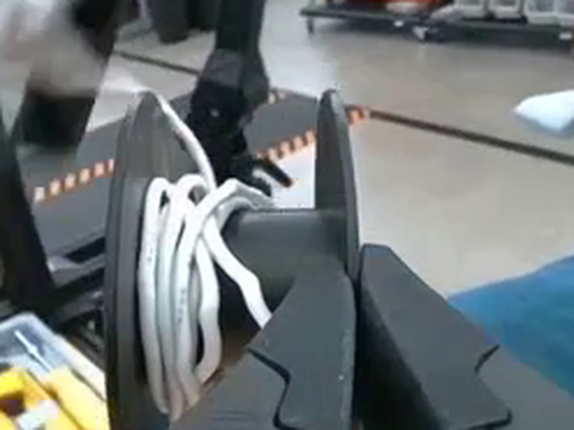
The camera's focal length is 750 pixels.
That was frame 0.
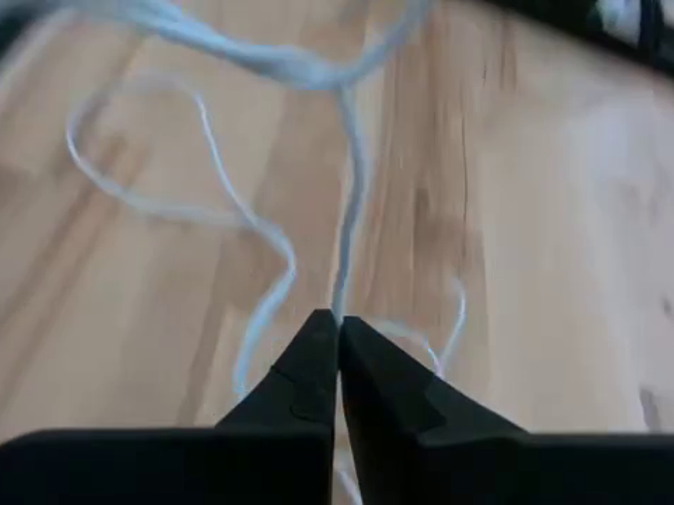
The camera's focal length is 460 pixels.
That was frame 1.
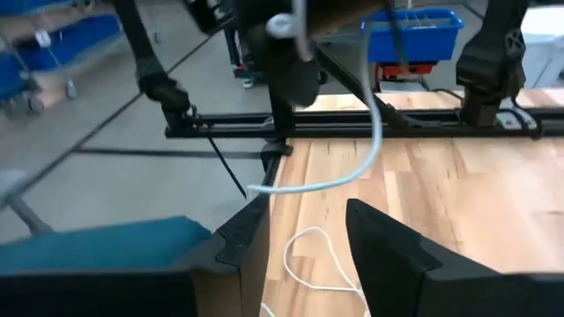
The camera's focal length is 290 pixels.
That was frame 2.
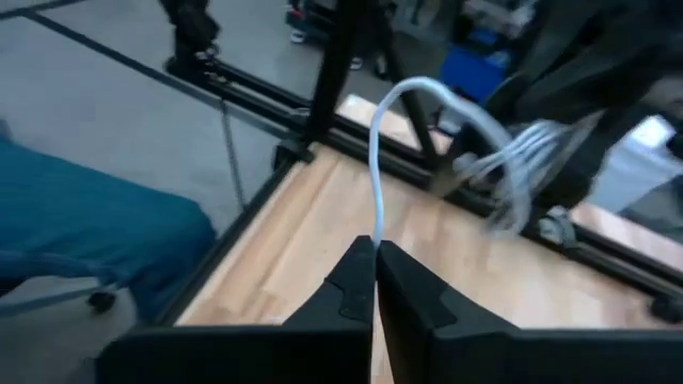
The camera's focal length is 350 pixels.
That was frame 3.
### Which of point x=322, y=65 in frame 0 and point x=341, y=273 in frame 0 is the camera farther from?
point x=322, y=65 in frame 0

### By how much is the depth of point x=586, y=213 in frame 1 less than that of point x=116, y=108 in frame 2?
7.4 ft

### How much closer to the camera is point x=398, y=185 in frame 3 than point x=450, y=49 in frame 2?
3.6 ft

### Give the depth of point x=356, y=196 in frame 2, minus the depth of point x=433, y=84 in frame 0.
-9.6 ft

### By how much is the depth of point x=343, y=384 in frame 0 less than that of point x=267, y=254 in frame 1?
0.5 ft

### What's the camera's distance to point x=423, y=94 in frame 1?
1.0 ft

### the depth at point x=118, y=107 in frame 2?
8.5 ft

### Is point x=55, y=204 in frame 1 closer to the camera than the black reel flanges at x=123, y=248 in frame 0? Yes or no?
no

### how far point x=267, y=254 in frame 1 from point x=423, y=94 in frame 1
0.6 ft

